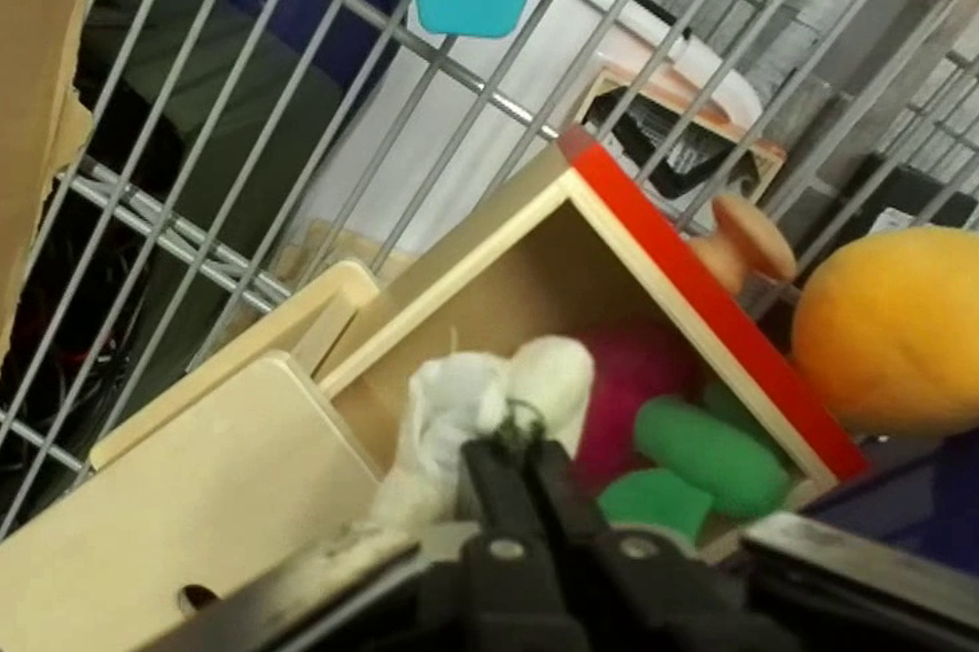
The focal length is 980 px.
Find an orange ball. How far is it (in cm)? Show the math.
Location: (916, 332)
Opposite edges: (917, 226), (917, 435)
Span in the image = 435 - 226 = 209 px
Physical span ≈ 6.2 cm
Depth = focal length × physical span / span in the image = 980 × 6.2 / 209 = 29.1 cm
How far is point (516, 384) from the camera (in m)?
0.178
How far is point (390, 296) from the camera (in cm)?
30.8
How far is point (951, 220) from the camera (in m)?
0.762
